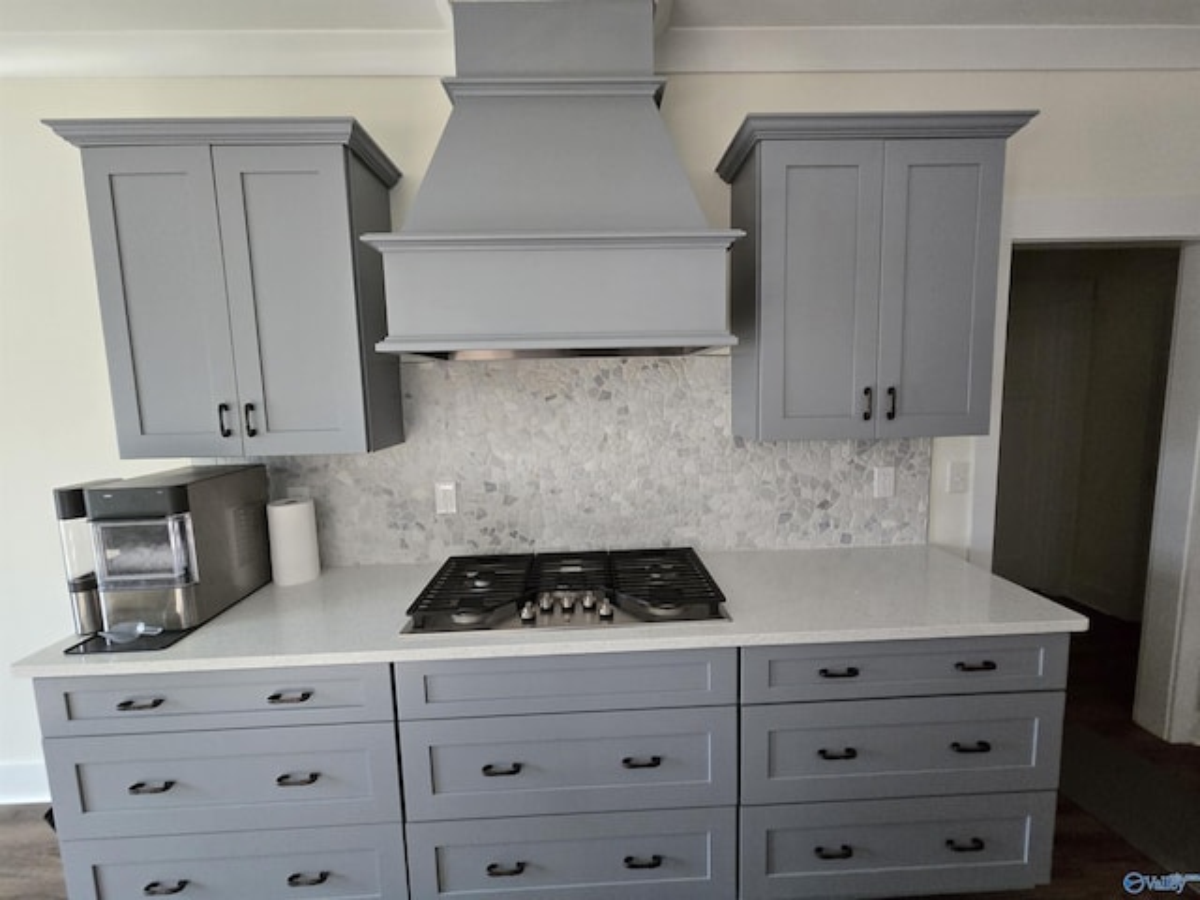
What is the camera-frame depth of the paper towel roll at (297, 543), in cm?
189.6
